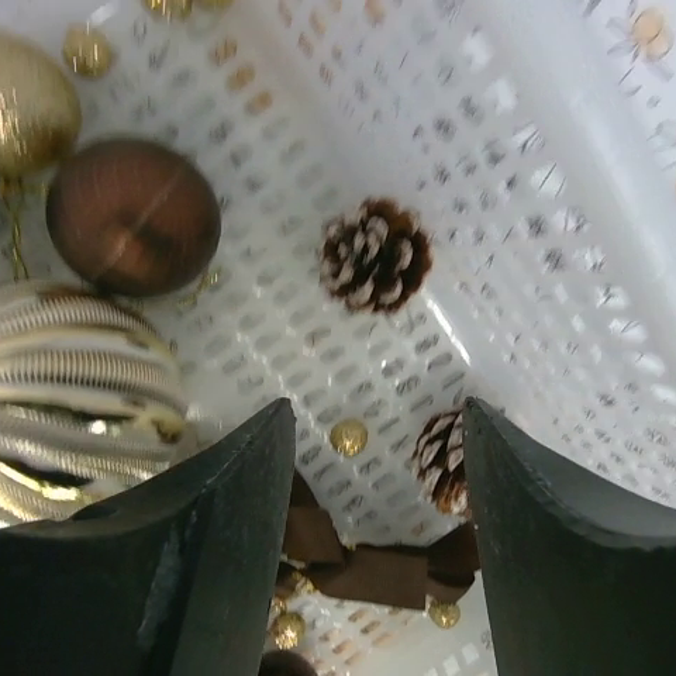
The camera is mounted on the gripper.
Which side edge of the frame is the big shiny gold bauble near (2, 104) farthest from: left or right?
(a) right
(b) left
(a)
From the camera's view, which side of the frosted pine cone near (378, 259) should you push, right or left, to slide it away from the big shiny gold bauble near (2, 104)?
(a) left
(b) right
(a)
